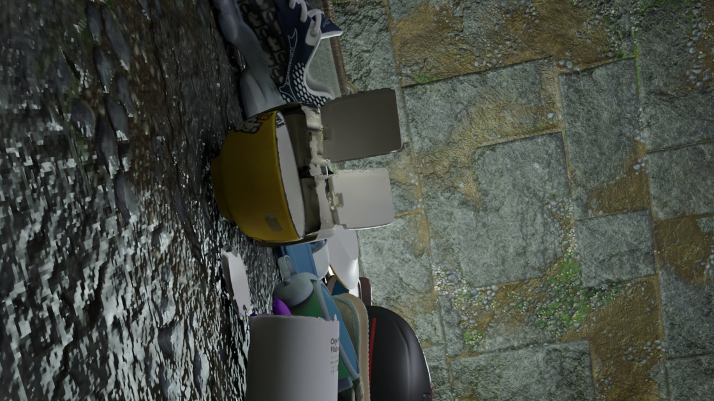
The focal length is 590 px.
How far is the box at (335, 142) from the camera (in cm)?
61.3
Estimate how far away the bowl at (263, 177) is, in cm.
52.7
